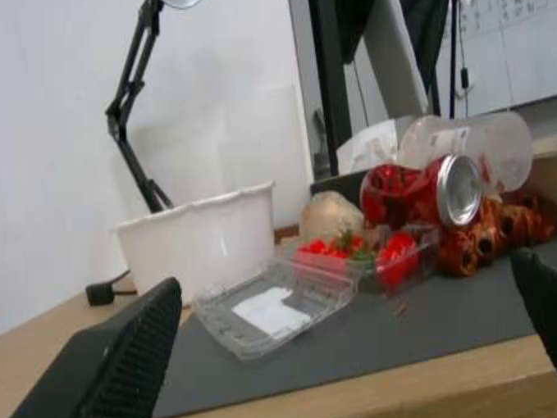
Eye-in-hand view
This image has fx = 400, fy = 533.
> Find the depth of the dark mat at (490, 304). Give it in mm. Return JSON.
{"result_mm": 280}
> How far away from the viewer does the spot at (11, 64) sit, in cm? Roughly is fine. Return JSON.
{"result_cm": 90}
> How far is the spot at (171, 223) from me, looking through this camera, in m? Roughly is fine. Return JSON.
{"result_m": 0.48}
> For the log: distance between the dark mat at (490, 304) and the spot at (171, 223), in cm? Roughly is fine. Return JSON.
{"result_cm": 34}
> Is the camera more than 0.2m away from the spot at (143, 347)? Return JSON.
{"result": false}
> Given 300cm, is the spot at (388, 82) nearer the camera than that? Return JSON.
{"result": true}
